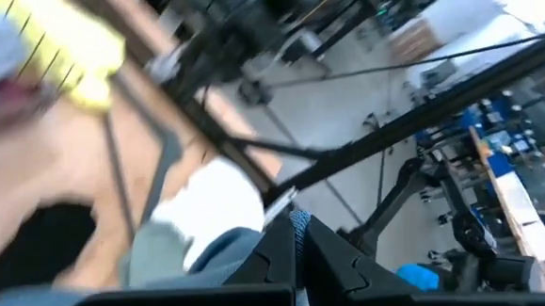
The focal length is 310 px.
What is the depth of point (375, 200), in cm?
366.3
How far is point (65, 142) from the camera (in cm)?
52.1
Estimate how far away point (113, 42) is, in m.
0.626
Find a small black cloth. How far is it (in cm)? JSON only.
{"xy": [43, 249], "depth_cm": 43.2}
